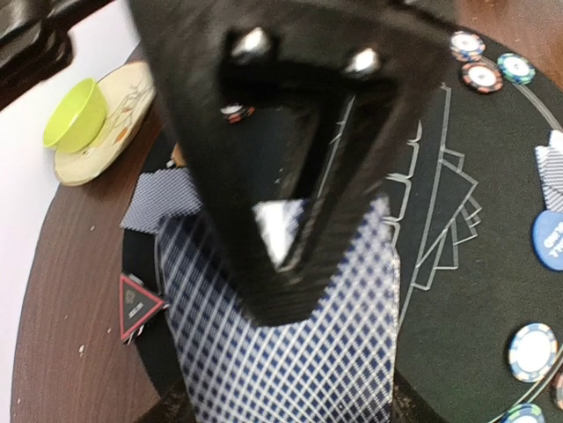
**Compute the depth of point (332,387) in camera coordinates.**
About 6.9 cm from the camera.

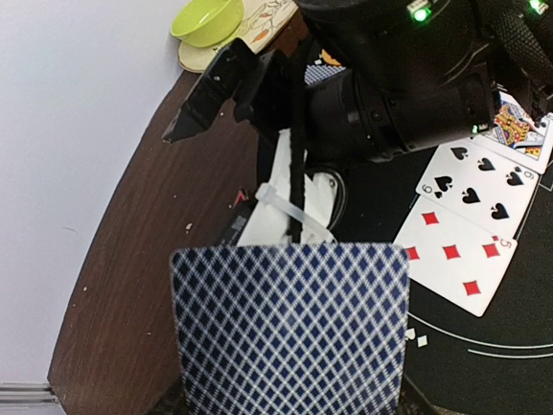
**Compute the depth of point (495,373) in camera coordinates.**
About 16.6 cm from the camera.

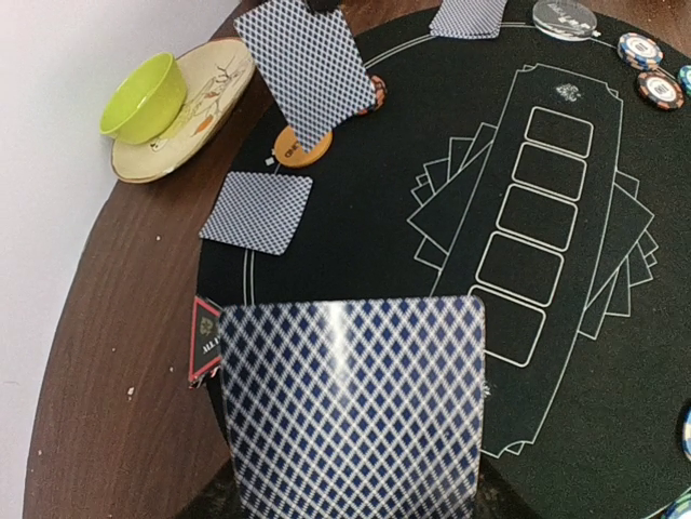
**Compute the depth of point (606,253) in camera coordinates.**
About 17.8 cm from the camera.

